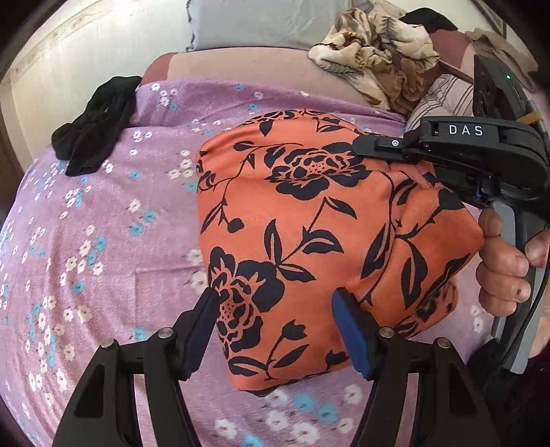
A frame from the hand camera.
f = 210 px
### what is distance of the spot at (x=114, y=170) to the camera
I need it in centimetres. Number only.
32.6

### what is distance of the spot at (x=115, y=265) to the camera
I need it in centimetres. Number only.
21.1

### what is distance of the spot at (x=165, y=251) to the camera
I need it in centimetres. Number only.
23.5

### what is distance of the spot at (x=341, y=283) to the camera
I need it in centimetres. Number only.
11.5

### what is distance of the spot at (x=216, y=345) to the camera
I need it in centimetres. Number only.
17.7

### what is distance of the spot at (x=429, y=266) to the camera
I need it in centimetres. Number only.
10.5

